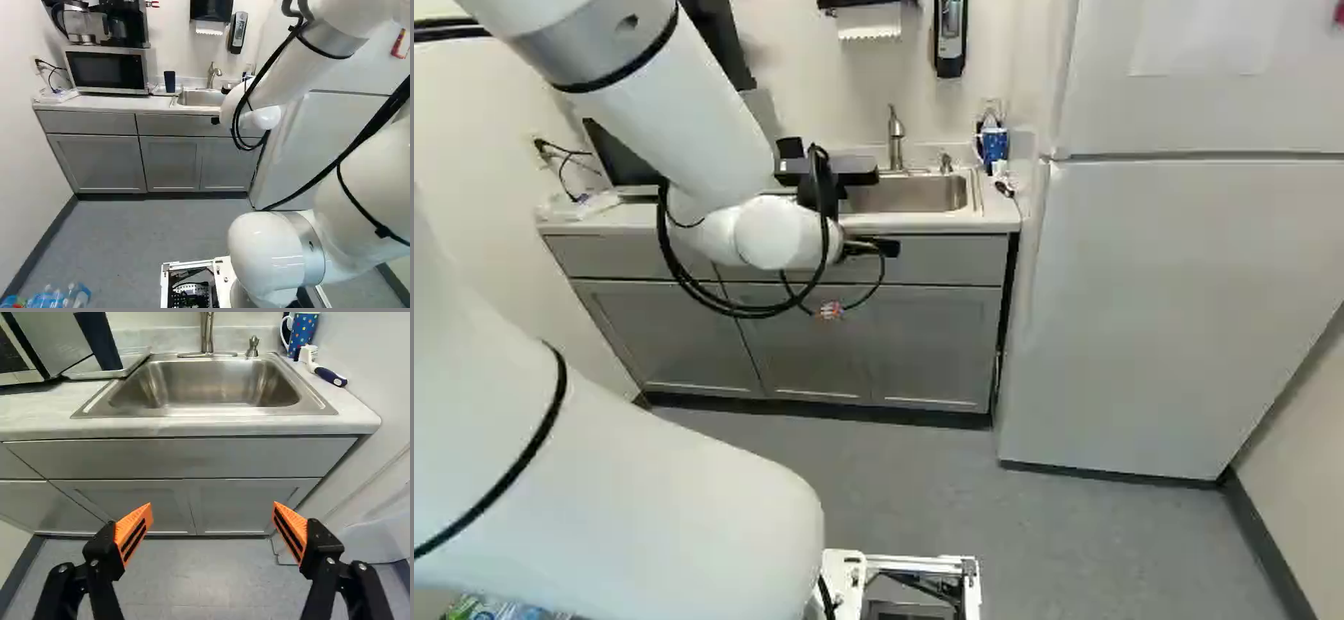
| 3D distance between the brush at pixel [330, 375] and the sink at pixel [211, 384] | 410 millimetres |
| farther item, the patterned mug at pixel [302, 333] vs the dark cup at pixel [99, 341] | The patterned mug |
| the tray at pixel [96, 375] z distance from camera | 452 millimetres |
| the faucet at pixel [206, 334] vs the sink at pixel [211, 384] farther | The sink |
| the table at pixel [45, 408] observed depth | 374 millimetres |
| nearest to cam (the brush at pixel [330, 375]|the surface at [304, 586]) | The brush at pixel [330, 375] |
